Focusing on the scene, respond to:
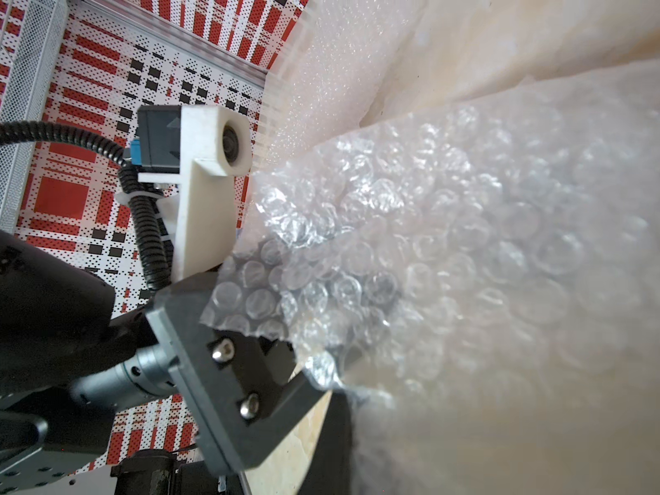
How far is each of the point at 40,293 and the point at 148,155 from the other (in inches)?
3.01

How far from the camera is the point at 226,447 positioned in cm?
10.0

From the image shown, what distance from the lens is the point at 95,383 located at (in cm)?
16.7

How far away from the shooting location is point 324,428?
0.075m

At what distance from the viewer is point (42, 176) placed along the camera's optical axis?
56.7 cm

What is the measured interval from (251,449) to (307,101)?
0.390 meters

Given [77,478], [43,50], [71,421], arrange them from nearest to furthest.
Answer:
[71,421]
[77,478]
[43,50]

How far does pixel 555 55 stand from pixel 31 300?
252 mm

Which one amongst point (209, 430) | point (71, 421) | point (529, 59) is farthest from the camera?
point (71, 421)

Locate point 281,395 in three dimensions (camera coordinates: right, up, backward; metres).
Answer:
(-0.019, -0.054, -0.109)

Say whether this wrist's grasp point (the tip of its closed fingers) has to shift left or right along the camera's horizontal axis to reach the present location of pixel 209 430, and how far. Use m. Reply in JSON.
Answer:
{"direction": "left", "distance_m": 0.047}

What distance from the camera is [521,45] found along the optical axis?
0.129m

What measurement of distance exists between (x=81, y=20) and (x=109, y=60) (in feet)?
0.254

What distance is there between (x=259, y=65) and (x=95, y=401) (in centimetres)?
78.5

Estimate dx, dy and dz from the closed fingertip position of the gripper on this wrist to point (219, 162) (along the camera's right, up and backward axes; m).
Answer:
(-0.059, 0.089, -0.044)

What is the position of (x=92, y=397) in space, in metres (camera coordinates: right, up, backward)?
(-0.141, -0.083, -0.171)

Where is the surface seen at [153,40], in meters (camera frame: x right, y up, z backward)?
(-0.411, 0.451, -0.656)

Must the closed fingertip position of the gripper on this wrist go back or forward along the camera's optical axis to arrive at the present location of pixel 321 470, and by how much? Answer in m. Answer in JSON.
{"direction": "back", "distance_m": 0.033}

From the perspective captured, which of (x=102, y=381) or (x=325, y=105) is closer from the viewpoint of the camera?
(x=102, y=381)

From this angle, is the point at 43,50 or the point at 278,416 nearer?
the point at 278,416

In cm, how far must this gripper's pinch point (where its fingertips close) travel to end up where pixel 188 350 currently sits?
5.5

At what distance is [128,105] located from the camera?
0.638 m

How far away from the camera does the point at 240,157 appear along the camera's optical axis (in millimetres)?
156

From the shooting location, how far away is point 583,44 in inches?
4.13

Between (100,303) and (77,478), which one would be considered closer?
(100,303)

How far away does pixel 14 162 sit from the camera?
52.0cm

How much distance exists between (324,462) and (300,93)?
1.514ft
